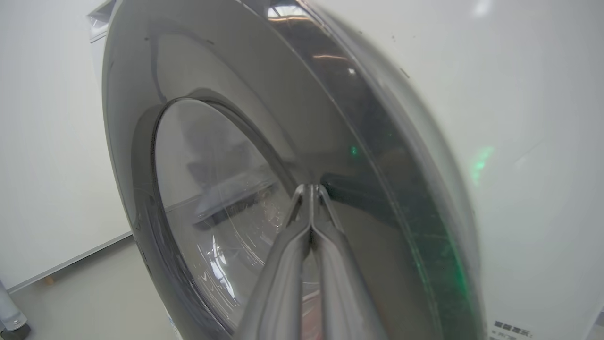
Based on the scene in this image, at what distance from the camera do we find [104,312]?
706mm

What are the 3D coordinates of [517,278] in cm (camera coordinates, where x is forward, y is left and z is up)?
(13.0, -12.8, -5.4)

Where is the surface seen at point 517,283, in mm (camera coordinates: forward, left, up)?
(131, -129, -57)

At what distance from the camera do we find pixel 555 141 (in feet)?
0.317

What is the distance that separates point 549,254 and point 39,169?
123.8 centimetres

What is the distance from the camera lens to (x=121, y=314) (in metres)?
0.699

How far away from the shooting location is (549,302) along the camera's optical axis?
4.81 inches

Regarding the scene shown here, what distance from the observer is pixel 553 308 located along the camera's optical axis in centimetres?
12.2

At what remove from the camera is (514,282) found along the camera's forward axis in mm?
132

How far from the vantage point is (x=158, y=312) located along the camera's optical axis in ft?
2.305

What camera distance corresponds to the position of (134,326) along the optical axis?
0.659 metres

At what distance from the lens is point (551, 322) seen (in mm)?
124

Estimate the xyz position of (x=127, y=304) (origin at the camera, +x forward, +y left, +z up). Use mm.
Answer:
(735, 565, -381)
